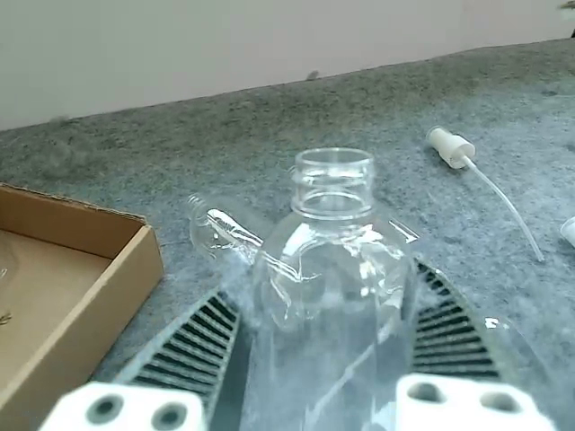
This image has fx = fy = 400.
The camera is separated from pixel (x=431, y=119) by 45.2 cm.
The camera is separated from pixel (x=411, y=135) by 42.4 cm.
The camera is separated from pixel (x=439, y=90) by 51.8 cm.
